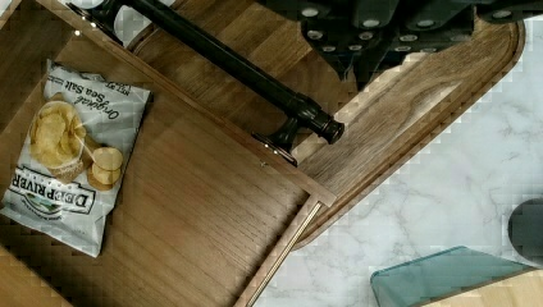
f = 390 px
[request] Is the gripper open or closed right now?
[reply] It looks closed, with the fingers together.
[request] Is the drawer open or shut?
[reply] It's open, you can see inside it.
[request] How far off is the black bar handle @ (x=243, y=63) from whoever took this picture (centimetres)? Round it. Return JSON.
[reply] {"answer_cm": 39}
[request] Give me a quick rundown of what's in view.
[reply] A wooden drawer with a black bar handle is pulled out, and a Deep River Original Sea Salt chip bag is lying in it. Dark gripper parts come in from the top, over a wooden surface with a rounded corner. A white marbled surface is on the right, with part of a teal and light tan object at the bottom right.
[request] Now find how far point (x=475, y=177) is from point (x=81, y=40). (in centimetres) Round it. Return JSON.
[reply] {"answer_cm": 47}
